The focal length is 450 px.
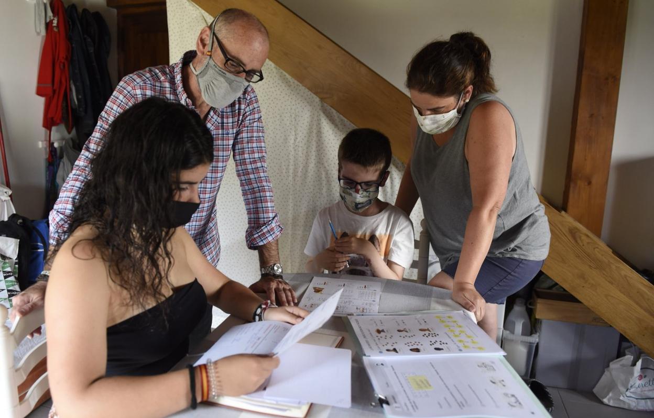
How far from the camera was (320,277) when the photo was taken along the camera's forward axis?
1397 millimetres

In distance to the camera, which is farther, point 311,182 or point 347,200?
point 311,182

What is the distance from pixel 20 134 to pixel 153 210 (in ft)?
10.5

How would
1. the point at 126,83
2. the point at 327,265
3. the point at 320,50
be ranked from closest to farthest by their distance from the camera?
the point at 126,83 < the point at 327,265 < the point at 320,50

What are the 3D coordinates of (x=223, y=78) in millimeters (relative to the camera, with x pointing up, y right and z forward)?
(393, -313, 1374)

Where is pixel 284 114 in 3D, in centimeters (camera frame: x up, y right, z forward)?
(47, -21, 226)

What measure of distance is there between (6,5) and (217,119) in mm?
2678

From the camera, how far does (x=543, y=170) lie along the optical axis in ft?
7.95

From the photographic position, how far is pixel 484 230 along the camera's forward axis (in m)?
1.19

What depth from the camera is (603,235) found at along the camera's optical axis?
2.38 meters

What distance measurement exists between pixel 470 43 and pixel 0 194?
286 centimetres

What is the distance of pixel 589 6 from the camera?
2084 mm

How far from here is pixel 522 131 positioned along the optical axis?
2.37 metres

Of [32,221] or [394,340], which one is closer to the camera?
[394,340]

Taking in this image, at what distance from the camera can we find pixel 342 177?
168 cm

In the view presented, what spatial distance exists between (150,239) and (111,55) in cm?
378

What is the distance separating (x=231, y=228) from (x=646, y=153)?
218cm

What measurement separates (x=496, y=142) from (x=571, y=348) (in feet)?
5.43

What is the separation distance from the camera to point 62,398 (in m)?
0.66

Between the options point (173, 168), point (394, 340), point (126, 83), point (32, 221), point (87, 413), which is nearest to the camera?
point (87, 413)

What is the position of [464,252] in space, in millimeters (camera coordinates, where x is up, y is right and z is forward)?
(-115, 366, 1209)

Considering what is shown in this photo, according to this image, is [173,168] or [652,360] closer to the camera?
[173,168]

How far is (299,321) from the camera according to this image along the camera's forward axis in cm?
100
